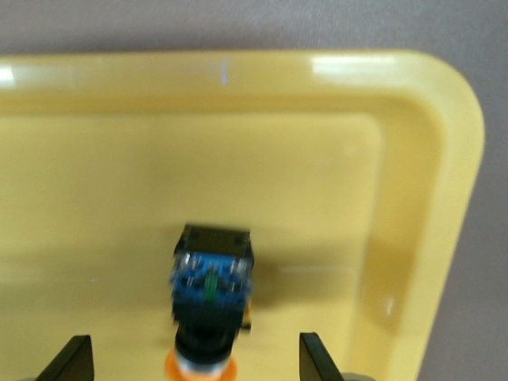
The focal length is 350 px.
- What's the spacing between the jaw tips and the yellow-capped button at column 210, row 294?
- It's 2.6 centimetres.
